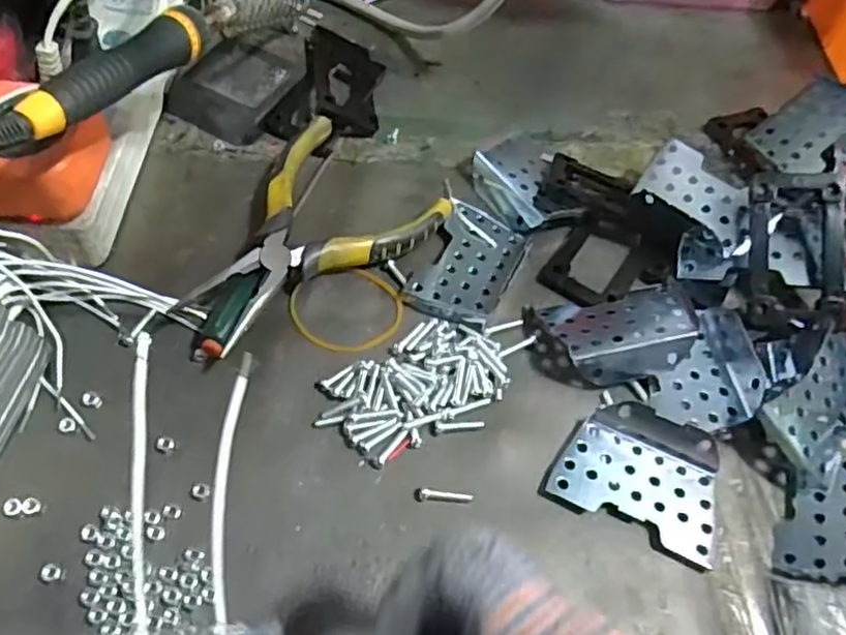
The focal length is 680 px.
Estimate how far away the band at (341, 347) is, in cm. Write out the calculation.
Opposite edges: (287, 309), (405, 309)
Physical size parallel to the image plane: about 6.0 cm
Size in the image = 405 - 287 = 118 px
Depth = focal length * physical size / size in the image = 680 * 6.0 / 118 = 34.6 cm
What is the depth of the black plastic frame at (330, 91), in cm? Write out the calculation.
Opposite edges: (342, 36), (284, 140)
Physical size parallel to the image plane: about 7.3 cm
Size in the image = sqrt((342 - 284)^2 + (140 - 36)^2) = 119 px
Depth = focal length * physical size / size in the image = 680 * 7.3 / 119 = 41.7 cm
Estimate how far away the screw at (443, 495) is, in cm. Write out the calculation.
Opposite edges: (414, 494), (473, 496)
Physical size parallel to the image plane: about 2.6 cm
Size in the image = sqrt((473 - 414)^2 + (496 - 494)^2) = 59 px
Depth = focal length * physical size / size in the image = 680 * 2.6 / 59 = 30.0 cm
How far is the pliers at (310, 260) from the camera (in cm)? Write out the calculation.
Opposite edges: (318, 115), (177, 311)
Physical size parallel to the image plane: about 12.5 cm
Size in the image = sqrt((318 - 177)^2 + (311 - 115)^2) = 241 px
Depth = focal length * physical size / size in the image = 680 * 12.5 / 241 = 35.3 cm
